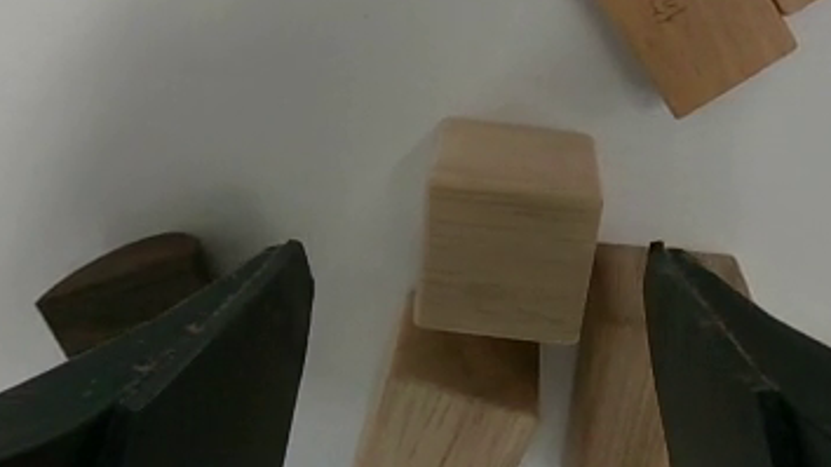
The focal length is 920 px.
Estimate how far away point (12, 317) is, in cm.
20.0
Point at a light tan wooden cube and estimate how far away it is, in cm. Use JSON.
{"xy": [505, 231], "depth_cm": 15.6}
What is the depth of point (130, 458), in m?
0.081
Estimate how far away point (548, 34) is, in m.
0.171
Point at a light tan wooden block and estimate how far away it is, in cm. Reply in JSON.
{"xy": [447, 416], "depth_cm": 17.1}
